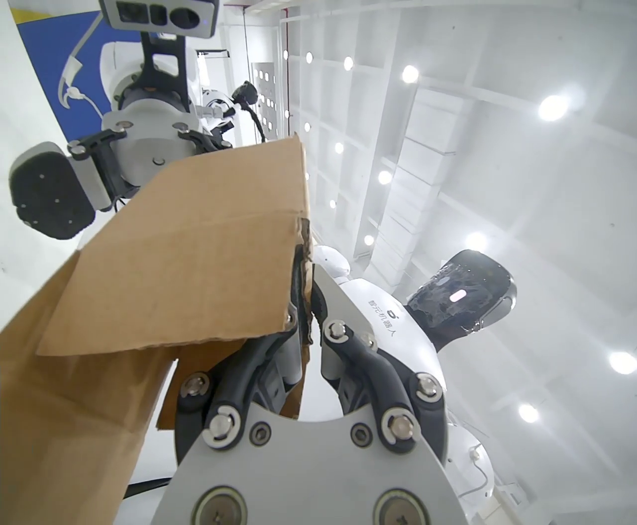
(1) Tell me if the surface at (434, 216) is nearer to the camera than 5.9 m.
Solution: yes
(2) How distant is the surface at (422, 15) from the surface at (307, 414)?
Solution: 5.68 m
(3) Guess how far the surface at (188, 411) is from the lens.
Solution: 0.06 m
